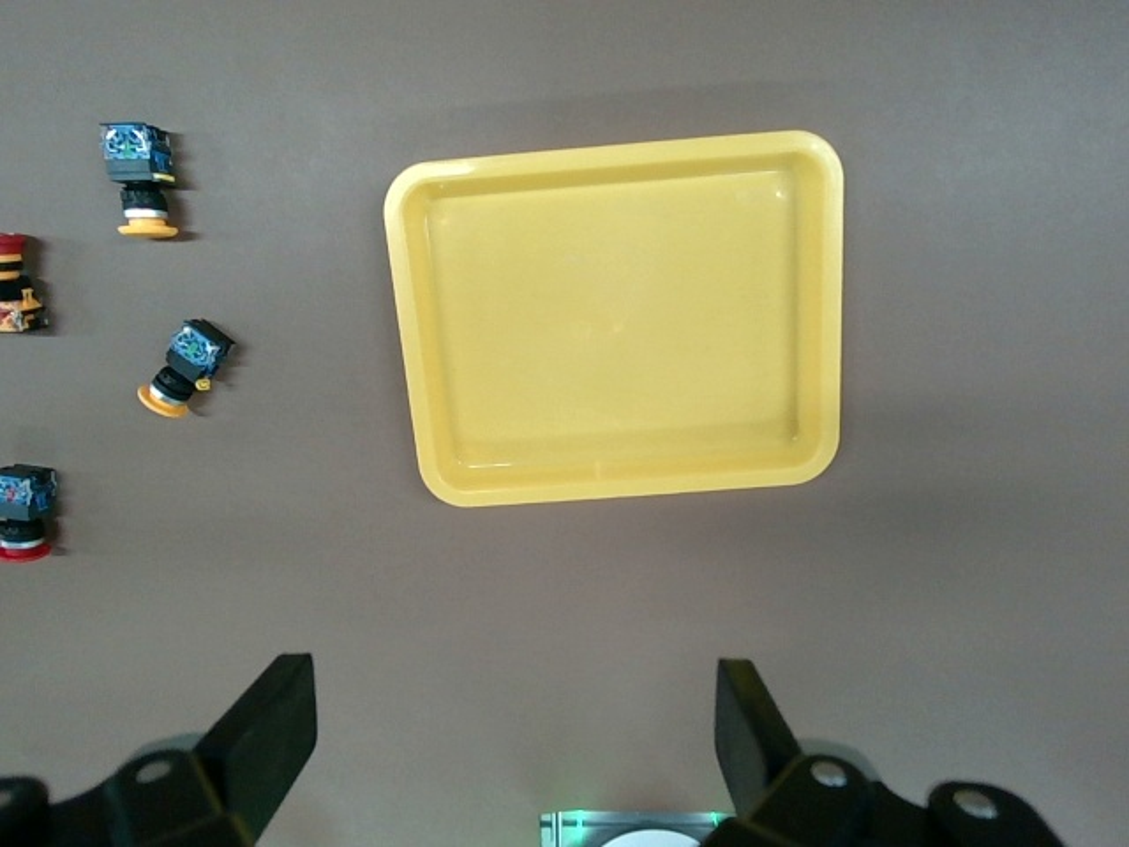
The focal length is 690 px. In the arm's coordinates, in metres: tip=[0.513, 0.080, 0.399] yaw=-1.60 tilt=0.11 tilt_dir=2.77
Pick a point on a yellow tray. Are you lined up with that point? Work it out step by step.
Yellow tray: at (621, 313)
Spot straight below the gripper: (569, 390)
Gap right in the image ≈ 0.042 m
Gap up in the image ≈ 0.061 m
Image right, in the arm's axes = (cos(yaw), sin(yaw)) = (cos(-1.60), sin(-1.60)) = (-0.029, -1.000)
Image up, in the arm's axes = (-sin(yaw), cos(yaw)) = (1.000, -0.029)
Move = gap right × image right + gap up × image up = 0.042 × (-0.029, -1.000) + 0.061 × (1.000, -0.029) = (0.060, -0.044) m
New position = tip + move = (0.513, 0.080) + (0.060, -0.044) = (0.573, 0.036) m
Length of the move = √(0.060² + (-0.044)²) = 0.074 m
Lined up (within 0.02 m)? 0.074 ≥ 0.02, so no
